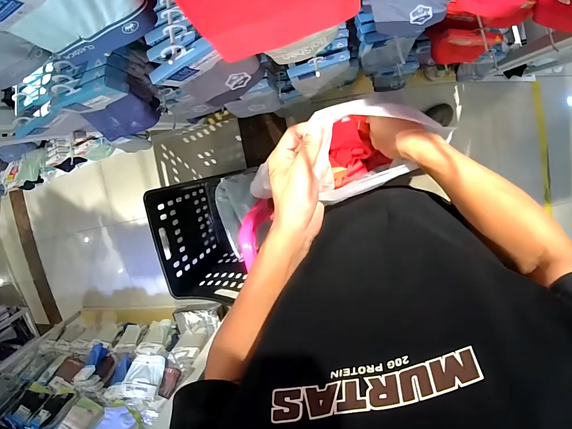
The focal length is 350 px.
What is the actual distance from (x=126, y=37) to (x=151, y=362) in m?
1.130

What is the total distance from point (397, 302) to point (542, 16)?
56.6 centimetres

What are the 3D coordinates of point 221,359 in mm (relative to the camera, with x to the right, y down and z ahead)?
(-84, 177, 394)

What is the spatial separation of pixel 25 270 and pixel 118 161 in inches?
57.95

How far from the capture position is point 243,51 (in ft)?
0.833

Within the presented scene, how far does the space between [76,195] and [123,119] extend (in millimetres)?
1748

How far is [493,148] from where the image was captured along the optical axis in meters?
1.310

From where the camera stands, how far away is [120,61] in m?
0.425

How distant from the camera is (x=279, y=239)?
37.2 centimetres

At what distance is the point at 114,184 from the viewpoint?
183.4 cm

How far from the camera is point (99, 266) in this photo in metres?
2.059

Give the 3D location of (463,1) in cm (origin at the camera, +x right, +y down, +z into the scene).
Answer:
(27.5, -35.1, 42.6)

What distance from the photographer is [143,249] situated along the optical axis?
1.860 meters

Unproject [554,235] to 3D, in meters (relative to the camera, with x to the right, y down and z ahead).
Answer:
(0.289, 0.024, 0.291)

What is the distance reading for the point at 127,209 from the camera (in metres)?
1.826

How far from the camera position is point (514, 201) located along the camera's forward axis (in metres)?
0.331
